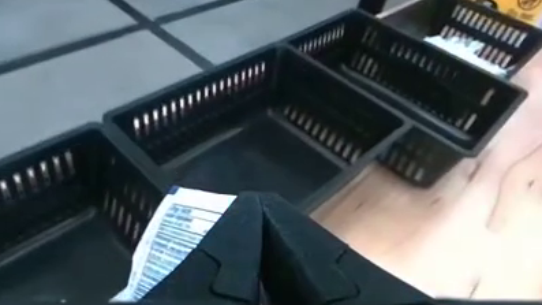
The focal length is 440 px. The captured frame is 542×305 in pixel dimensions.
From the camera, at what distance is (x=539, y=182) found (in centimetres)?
36.2

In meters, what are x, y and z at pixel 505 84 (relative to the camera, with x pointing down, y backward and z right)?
(-0.051, -0.348, 0.173)

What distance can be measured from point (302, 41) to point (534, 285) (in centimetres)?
22.3

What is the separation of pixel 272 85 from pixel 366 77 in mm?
120

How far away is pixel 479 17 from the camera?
48.4 centimetres

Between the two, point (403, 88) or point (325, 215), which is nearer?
point (325, 215)

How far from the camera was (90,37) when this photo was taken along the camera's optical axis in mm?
1794

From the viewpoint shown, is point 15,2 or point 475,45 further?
point 15,2

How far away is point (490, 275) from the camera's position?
0.282 metres

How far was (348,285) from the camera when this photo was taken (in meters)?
0.065

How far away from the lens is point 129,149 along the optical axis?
0.217 meters

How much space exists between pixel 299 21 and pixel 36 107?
1449 millimetres

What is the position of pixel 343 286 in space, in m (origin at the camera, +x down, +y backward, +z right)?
(0.019, -0.064, 0.010)

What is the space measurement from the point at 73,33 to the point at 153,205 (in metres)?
1.838

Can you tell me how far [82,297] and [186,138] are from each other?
0.119 metres

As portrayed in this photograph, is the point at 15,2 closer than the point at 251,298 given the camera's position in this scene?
No

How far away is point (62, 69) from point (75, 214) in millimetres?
1549

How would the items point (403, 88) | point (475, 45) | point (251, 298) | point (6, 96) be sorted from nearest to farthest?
1. point (251, 298)
2. point (403, 88)
3. point (475, 45)
4. point (6, 96)

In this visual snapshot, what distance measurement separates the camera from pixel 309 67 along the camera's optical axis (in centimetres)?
31.6

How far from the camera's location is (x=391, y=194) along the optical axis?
31.7 centimetres

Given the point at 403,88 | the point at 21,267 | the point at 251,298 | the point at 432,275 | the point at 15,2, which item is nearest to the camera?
the point at 251,298

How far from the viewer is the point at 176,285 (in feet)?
0.204

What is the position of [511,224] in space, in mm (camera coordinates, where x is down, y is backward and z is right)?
(49, -319, 161)
